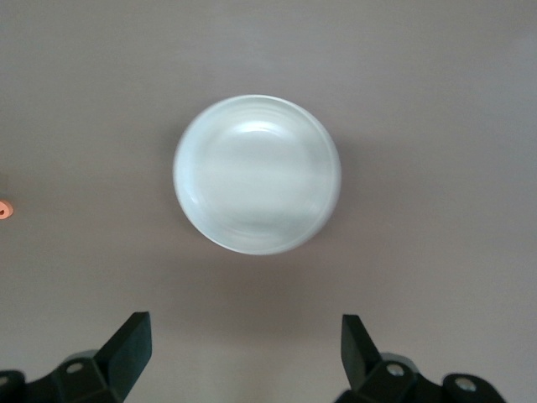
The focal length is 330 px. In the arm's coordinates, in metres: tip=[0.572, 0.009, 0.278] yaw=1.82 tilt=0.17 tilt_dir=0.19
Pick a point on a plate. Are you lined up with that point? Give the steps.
Plate: at (258, 171)
Going straight down, the gripper lands at: (261, 191)
Error right in the image ~ -0.005 m
Error up in the image ~ 0.026 m
Image right, in the arm's axes = (cos(yaw), sin(yaw)) = (cos(1.82), sin(1.82)) = (-0.247, 0.969)
Image up, in the arm's axes = (-sin(yaw), cos(yaw)) = (-0.969, -0.247)
Move = error right * image right + error up * image up = -0.005 * (-0.247, 0.969) + 0.026 * (-0.969, -0.247) = (-0.024, -0.011) m
Goal = tip + move = (0.572, 0.009) + (-0.024, -0.011) = (0.548, -0.002) m
Distance to move = sqrt((-0.024)**2 + (-0.011)**2) = 0.026 m
Lined up (within 0.02 m)? 0.026 >= 0.02, so no
